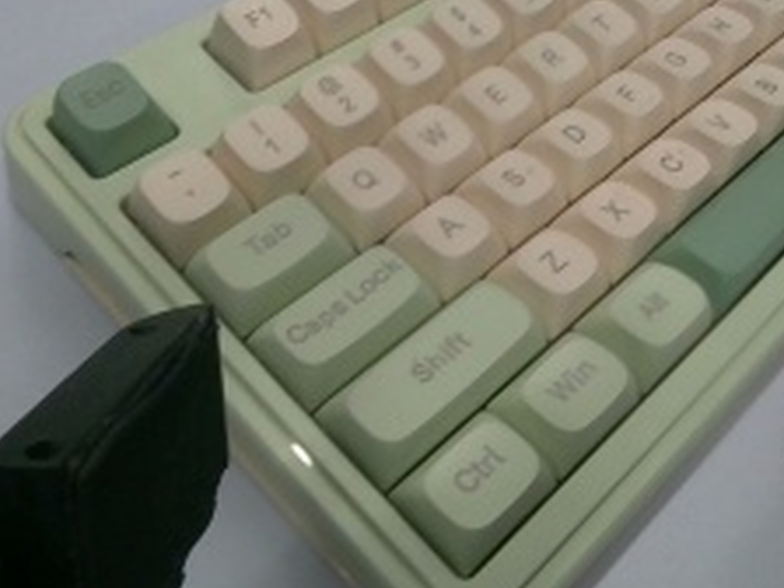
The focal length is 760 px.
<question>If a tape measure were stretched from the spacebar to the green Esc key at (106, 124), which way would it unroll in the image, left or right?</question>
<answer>Left.</answer>
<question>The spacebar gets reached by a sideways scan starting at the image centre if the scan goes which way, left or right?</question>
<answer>Right.</answer>
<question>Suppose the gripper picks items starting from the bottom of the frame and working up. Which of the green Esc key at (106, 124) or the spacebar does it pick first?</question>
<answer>The spacebar.</answer>
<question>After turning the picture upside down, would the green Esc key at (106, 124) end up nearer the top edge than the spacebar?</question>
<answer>No.</answer>
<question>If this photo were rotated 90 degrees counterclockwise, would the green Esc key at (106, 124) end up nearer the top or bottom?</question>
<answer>Bottom.</answer>
